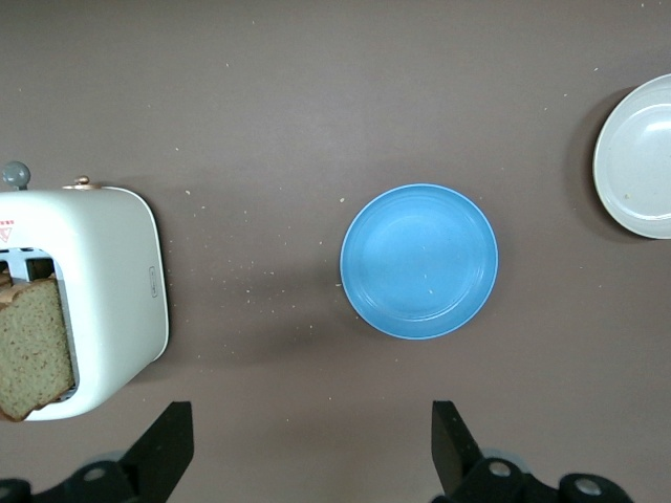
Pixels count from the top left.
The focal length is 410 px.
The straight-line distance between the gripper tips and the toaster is 32.0 cm.
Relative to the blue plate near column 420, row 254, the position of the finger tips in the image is lower.
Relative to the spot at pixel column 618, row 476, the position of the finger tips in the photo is higher.
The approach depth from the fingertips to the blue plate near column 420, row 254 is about 36.6 cm.
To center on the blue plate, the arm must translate right.
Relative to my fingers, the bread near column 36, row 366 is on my left.
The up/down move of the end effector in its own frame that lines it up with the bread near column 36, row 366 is 5.1 cm down.
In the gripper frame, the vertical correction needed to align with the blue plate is 3.3 cm up.
